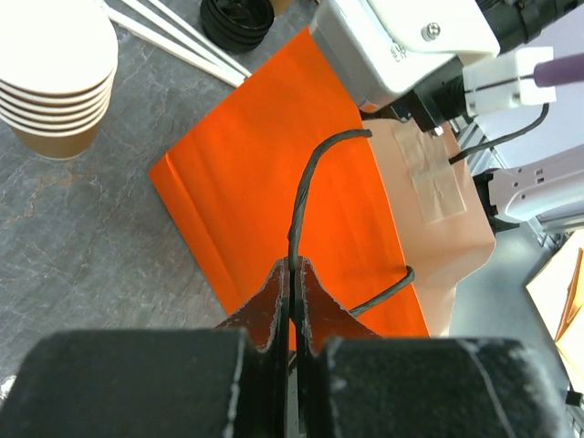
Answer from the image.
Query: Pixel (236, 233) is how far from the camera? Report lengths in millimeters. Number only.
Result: 308
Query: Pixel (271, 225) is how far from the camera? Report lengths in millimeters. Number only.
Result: 275
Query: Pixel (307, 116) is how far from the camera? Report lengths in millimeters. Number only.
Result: 220
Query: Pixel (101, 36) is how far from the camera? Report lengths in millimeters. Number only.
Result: 251
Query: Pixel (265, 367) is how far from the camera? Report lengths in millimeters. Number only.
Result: 46
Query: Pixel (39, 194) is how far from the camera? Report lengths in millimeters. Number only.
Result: 343
